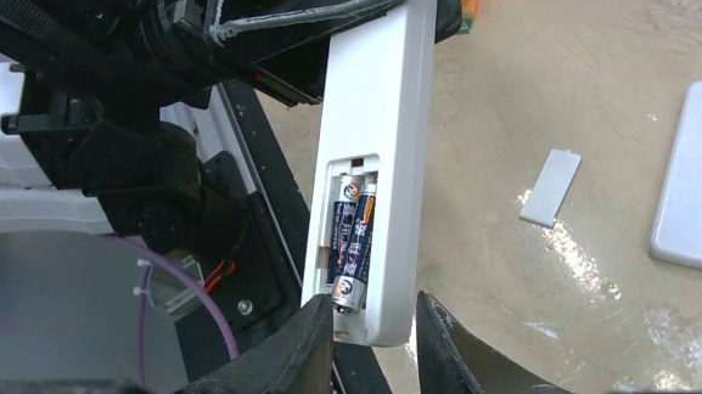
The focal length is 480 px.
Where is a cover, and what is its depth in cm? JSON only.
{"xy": [549, 187], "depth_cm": 36.3}
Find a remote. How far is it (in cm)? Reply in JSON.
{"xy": [382, 106], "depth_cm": 15.7}
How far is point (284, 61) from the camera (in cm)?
20.4
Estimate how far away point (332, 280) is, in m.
0.162
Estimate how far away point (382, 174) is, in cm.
15.3
